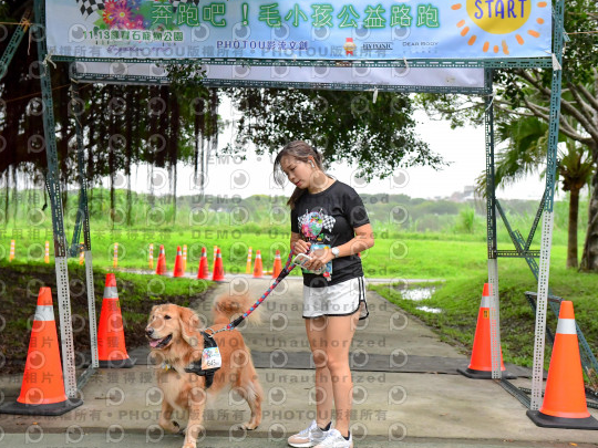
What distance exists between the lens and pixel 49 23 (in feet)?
17.3

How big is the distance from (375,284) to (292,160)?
1559cm

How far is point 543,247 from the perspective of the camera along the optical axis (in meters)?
5.14

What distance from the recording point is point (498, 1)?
512 centimetres

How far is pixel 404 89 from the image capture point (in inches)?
276

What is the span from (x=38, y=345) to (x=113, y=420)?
0.86 m

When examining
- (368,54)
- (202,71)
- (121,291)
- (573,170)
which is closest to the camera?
(368,54)

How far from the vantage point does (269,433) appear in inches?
184

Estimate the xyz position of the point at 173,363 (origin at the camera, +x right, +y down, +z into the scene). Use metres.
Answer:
(-0.83, 0.92, 4.35)

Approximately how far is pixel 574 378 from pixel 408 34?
116 inches

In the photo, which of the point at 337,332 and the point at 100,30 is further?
the point at 100,30

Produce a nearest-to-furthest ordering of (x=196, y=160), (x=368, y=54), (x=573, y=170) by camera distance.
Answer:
1. (x=368, y=54)
2. (x=196, y=160)
3. (x=573, y=170)

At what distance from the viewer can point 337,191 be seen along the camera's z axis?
13.7 feet

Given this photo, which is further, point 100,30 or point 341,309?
point 100,30

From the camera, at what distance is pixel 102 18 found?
5.27m

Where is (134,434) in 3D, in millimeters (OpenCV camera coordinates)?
(-1152, 1473, 4598)

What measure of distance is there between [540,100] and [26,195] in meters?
10.8

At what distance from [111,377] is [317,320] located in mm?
2931

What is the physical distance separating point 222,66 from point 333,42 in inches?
80.2

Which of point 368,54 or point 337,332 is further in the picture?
point 368,54

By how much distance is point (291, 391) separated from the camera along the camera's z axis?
5.92 metres

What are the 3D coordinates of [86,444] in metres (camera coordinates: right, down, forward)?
(-1.40, 1.46, 4.34)

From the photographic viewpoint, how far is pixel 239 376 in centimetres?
473
